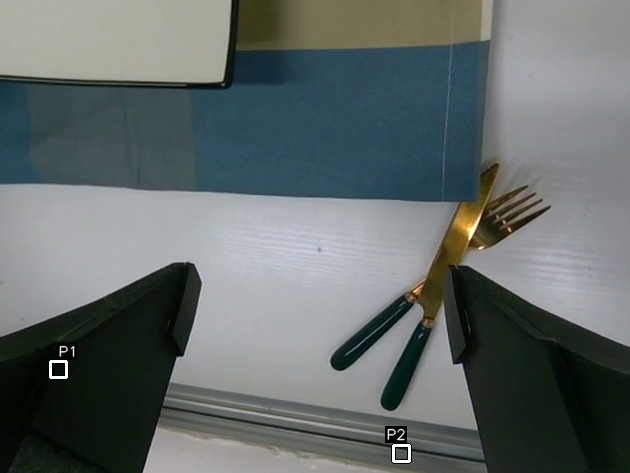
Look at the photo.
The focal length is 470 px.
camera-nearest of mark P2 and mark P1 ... mark P1
